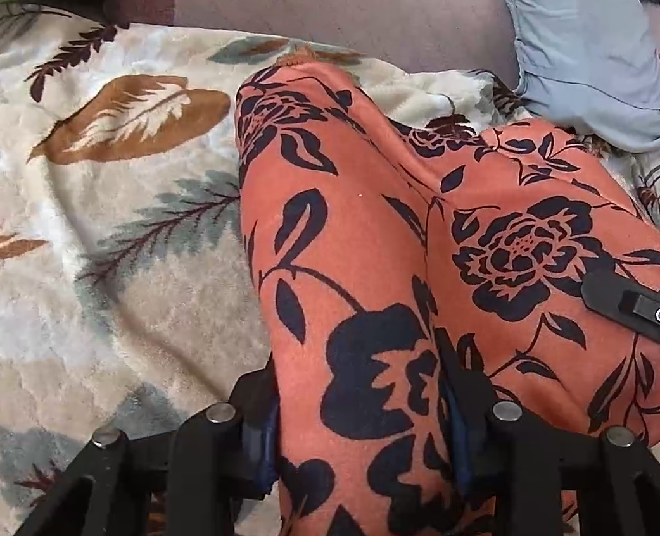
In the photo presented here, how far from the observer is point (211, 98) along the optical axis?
0.29m

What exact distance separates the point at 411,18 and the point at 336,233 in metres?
0.43

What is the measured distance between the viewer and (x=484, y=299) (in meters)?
0.15

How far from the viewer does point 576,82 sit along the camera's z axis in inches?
13.59

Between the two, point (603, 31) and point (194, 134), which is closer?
point (194, 134)

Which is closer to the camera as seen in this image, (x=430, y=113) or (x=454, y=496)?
(x=454, y=496)

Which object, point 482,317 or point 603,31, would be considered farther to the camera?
point 603,31

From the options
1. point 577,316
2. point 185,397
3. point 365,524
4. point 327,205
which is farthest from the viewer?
point 185,397

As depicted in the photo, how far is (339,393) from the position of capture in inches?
3.24

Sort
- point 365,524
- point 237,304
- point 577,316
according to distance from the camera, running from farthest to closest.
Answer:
point 237,304 > point 577,316 > point 365,524

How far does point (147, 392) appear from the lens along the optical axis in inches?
6.64

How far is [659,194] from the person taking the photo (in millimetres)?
461

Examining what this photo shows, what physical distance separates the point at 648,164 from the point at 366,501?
27.26 inches

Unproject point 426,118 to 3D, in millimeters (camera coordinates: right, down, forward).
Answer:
(94, -147, 354)

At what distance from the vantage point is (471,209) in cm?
18.1

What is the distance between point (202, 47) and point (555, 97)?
1.305 ft

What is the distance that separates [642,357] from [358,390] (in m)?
0.13

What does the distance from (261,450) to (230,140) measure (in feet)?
0.81

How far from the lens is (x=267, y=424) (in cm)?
8.2

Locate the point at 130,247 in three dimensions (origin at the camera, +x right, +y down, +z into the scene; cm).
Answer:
(-11.8, -1.0, 20.8)

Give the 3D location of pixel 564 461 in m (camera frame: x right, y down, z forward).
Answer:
(0.049, 0.043, 0.065)

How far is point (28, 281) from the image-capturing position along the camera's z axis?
0.569ft

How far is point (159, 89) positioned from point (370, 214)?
27.5 cm
